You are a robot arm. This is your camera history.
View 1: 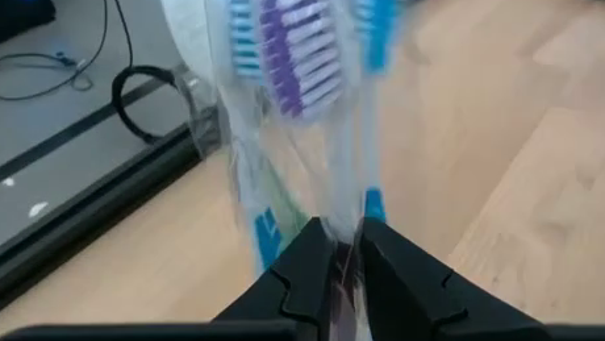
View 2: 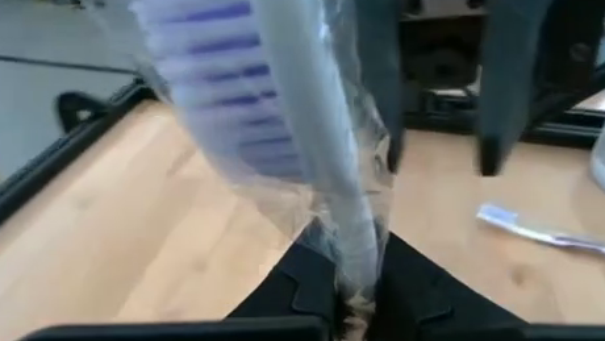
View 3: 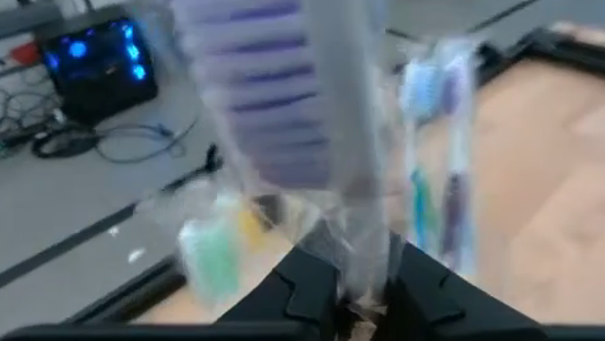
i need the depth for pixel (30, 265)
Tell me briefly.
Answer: Depth: 150.9 centimetres.
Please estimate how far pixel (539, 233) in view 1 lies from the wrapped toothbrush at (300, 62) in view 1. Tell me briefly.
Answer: Close to 21.1 centimetres.
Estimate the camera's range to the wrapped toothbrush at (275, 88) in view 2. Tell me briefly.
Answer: 6.5 centimetres or so.
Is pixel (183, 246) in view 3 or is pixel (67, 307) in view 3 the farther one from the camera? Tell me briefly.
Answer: The more distant is pixel (67, 307) in view 3.
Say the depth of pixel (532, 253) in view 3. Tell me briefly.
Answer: Maybe 34.9 centimetres.
